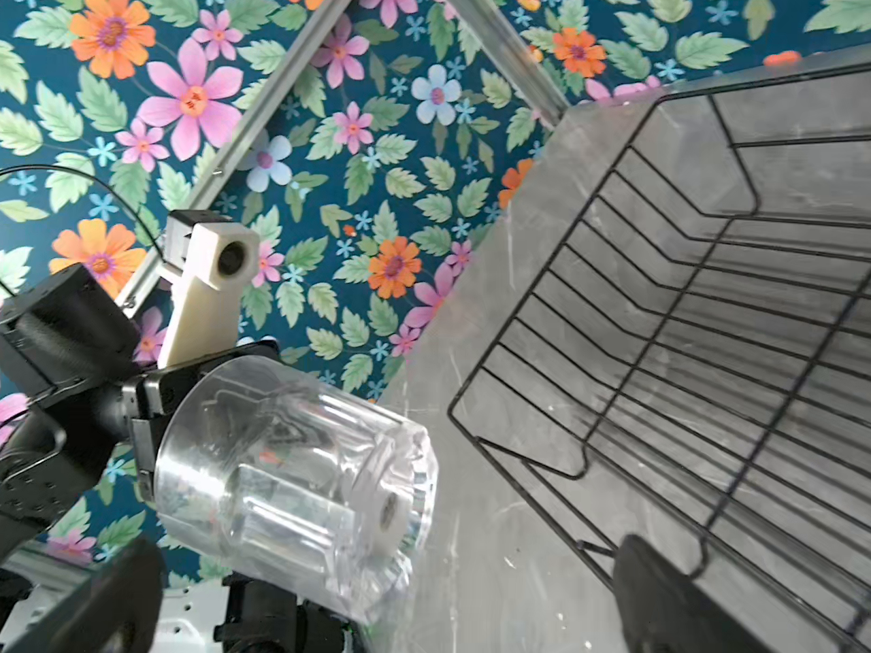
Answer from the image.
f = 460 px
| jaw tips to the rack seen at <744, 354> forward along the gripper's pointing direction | 23.6 cm. |
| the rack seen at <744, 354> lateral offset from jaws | Right 28.5 cm. |
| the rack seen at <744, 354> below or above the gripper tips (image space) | Above. |
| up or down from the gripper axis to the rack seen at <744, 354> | Down. |
